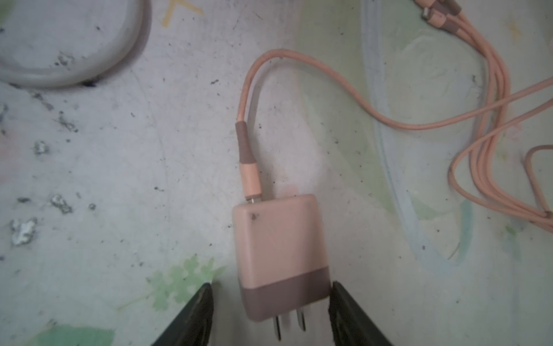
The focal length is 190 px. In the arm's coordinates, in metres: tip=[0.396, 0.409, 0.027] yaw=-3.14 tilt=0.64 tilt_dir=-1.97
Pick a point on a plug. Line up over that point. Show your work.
Plug: pixel (279, 234)
Going straight down, the gripper lands at: (268, 293)
Offset right in the image ≈ 0.000 m
Offset up in the image ≈ 0.028 m
Image right, in the arm's axes = (cos(yaw), sin(yaw)) = (cos(-3.14), sin(-3.14)) = (-1.000, -0.002)
Image up, in the arm's axes = (-sin(yaw), cos(yaw)) = (0.002, -1.000)
Move = offset right * image right + offset up * image up = 0.000 * (-1.000, -0.002) + 0.028 * (0.002, -1.000) = (0.000, -0.028) m
Goal = tip + move = (0.396, 0.409) + (0.000, -0.028) = (0.396, 0.381) m
Distance to move = sqrt(0.000^2 + (-0.028)^2) = 0.028 m
Already lined up (within 0.02 m)? 0.028 >= 0.02, so no
